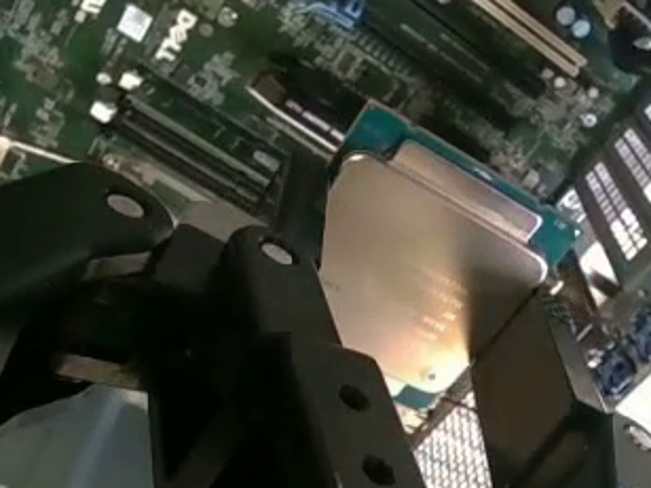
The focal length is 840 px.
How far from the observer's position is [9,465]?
1.303 ft

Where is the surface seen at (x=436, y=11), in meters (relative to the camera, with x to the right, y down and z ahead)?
(0.050, -0.103, 0.376)

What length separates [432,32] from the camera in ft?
1.252

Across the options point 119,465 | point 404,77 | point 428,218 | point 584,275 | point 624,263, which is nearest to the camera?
point 428,218

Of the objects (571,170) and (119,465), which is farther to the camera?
(119,465)

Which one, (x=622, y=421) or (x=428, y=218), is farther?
(x=428, y=218)

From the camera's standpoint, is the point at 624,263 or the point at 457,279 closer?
the point at 457,279

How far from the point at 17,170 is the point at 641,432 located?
14.77 inches

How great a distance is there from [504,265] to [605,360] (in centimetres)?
20.5

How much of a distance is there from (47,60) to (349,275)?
299 mm

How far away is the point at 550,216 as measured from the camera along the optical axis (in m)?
0.142

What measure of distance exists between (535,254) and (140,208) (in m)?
0.068

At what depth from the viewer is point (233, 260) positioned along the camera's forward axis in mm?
108

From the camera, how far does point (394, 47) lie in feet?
1.267

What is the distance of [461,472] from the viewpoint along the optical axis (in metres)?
0.392

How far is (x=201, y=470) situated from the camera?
9.3cm

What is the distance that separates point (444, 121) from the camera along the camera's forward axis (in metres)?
0.400

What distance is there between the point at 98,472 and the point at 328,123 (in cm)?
22.0

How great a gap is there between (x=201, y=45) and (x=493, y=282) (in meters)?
0.279

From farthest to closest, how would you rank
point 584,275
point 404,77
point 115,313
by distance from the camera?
point 404,77, point 584,275, point 115,313

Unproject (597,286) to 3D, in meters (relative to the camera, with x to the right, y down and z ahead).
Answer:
(0.113, 0.018, 0.339)

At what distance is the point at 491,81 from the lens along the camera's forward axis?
1.277 feet

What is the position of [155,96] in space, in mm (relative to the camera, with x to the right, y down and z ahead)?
(-79, -69, 403)
